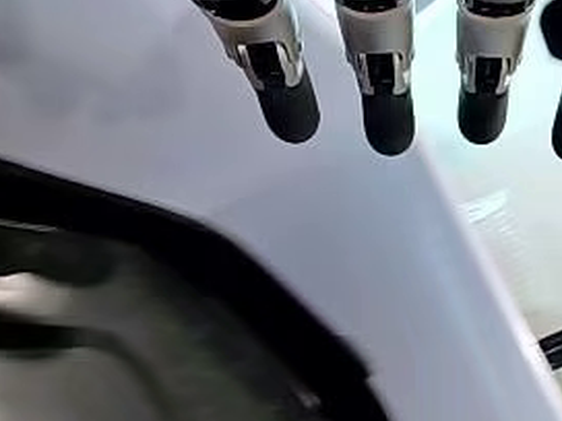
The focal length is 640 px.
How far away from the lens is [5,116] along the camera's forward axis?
23.0 centimetres

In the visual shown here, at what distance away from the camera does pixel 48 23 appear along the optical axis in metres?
0.238

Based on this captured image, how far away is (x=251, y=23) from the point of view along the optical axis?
0.143 m

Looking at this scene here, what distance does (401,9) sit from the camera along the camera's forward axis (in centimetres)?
14.5

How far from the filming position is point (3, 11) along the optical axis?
0.761ft

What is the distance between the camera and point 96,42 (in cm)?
24.5

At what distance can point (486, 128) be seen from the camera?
0.560 ft

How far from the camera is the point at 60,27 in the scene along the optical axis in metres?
0.240

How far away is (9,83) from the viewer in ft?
0.760
